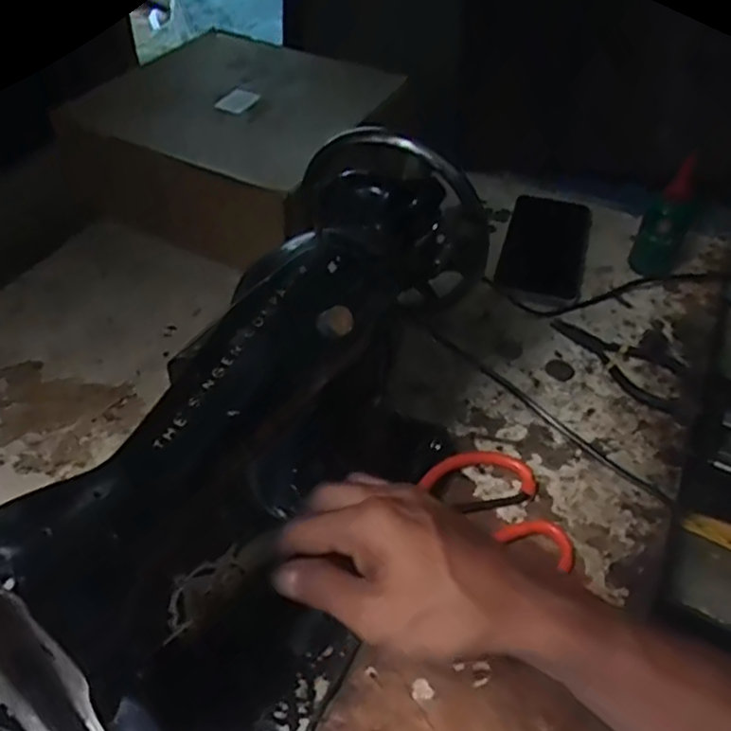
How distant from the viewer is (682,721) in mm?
310

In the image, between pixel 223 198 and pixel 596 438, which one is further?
pixel 223 198

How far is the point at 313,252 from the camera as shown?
0.360 meters

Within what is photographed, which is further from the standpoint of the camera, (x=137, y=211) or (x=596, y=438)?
(x=137, y=211)

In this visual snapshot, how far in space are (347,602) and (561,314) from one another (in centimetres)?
37.3

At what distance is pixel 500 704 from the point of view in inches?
15.23

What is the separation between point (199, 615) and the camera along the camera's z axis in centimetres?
41.5

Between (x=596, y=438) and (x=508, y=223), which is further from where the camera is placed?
(x=508, y=223)

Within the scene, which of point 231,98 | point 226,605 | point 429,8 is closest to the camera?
point 226,605

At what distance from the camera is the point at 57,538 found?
1.269 feet

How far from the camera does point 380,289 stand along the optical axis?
1.238 ft

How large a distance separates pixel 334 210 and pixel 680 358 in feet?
1.122

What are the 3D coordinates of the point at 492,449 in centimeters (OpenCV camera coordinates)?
(9.5, 6.2, 51.1)

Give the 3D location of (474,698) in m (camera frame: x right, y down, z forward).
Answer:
(0.062, 0.188, 0.388)

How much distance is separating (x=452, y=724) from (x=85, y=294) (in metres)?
0.466

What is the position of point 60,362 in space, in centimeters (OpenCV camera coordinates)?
(-24.7, -0.3, 55.6)

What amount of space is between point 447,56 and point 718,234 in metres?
0.353

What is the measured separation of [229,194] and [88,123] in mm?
152

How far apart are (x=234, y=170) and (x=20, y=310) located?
223 mm

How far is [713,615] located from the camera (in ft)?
1.884

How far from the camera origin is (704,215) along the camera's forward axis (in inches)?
26.52

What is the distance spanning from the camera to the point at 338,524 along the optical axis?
0.340m

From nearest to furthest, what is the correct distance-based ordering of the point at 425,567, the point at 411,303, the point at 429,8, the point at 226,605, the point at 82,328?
the point at 425,567
the point at 226,605
the point at 411,303
the point at 82,328
the point at 429,8
